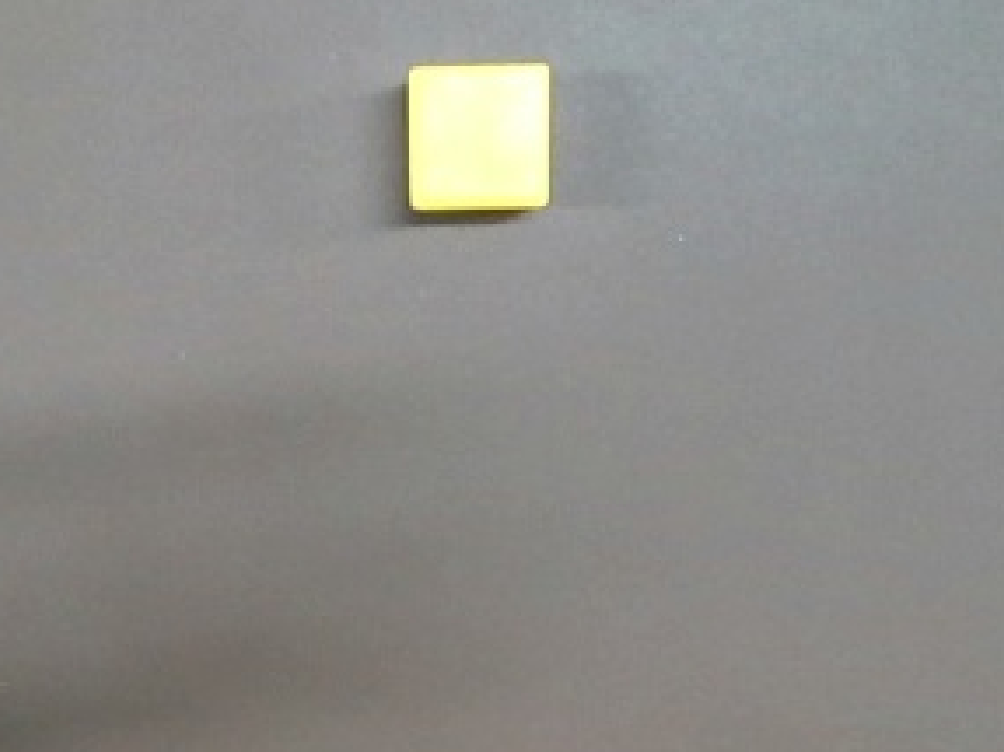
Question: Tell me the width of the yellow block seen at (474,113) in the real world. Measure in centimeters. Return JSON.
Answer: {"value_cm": 5.0}

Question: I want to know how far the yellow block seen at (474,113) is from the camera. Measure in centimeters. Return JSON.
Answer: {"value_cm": 49.4}

